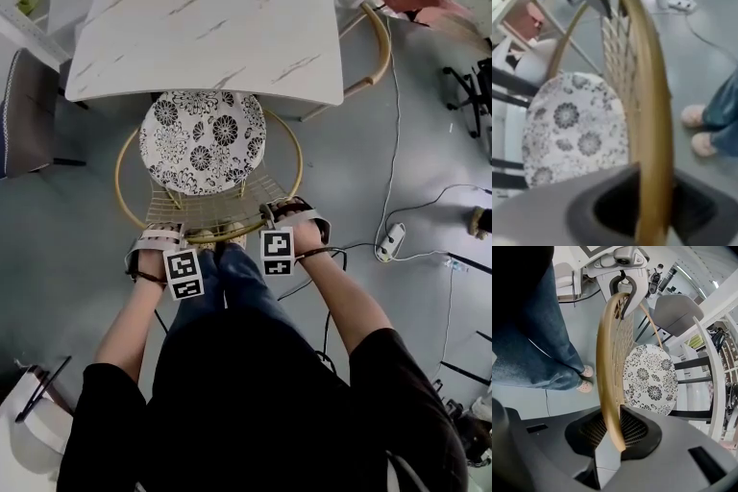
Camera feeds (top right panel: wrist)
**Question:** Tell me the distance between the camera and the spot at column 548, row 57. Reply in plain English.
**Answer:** The spot at column 548, row 57 sits 0.645 m from the camera.

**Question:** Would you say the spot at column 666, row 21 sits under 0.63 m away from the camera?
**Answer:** No

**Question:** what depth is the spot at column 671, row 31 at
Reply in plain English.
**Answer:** The distance between the camera and the spot at column 671, row 31 comes out to 0.787 m.

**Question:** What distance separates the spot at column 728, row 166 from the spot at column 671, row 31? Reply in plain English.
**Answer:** In the real scene, the spot at column 728, row 166 and the spot at column 671, row 31 are separated by 0.955 m, point to point.

